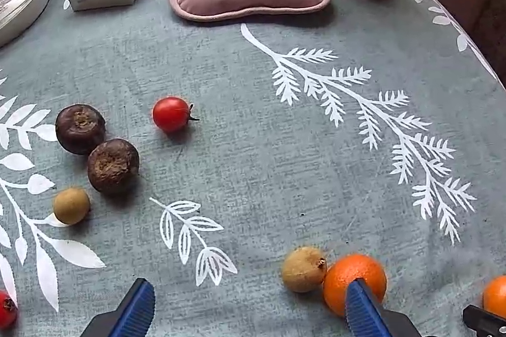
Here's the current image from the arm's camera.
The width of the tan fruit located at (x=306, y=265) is 27 millimetres.
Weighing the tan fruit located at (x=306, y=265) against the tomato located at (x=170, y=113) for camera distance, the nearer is the tan fruit.
